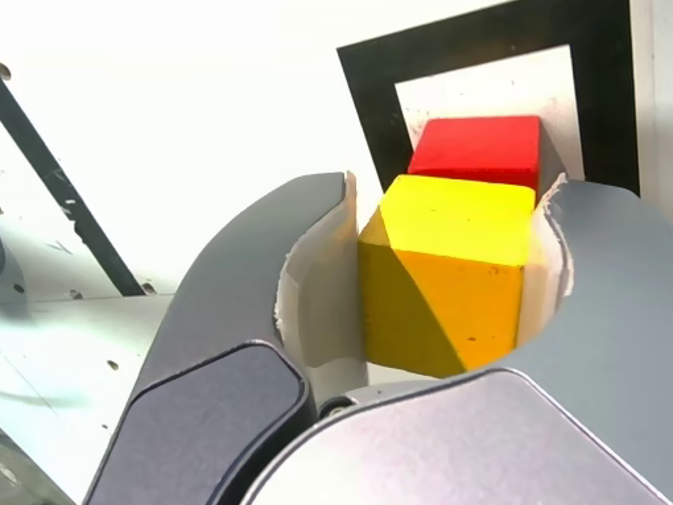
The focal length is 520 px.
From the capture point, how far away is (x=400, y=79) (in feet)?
0.616

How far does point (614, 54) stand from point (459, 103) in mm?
53

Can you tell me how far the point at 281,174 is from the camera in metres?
0.232

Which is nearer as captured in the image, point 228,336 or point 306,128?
point 228,336

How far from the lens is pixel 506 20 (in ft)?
0.539

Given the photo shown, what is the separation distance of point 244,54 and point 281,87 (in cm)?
1.9

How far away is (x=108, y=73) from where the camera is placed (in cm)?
22.9

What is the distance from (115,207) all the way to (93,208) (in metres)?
0.017

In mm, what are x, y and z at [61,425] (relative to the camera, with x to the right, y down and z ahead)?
(-249, 156, 482)

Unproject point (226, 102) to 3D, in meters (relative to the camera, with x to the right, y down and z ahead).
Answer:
(-0.047, -0.064, 0.218)

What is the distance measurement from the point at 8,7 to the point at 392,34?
17.3cm

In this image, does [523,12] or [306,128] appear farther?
[306,128]

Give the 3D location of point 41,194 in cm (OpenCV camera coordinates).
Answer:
(-16.6, -3.3, 29.4)

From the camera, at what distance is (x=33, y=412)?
48.3 centimetres

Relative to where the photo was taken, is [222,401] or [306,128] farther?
[306,128]

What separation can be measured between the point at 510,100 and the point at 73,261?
0.894 ft

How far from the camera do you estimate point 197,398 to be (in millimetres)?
70

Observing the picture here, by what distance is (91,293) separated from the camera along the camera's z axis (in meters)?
0.337

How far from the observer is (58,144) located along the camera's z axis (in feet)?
0.872

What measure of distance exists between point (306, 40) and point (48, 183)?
18.1 cm

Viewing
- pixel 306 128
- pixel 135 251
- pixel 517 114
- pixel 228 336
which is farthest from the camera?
pixel 135 251

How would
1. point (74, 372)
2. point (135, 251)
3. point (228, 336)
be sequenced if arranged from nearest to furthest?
point (228, 336) < point (135, 251) < point (74, 372)

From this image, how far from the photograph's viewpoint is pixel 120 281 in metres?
0.319
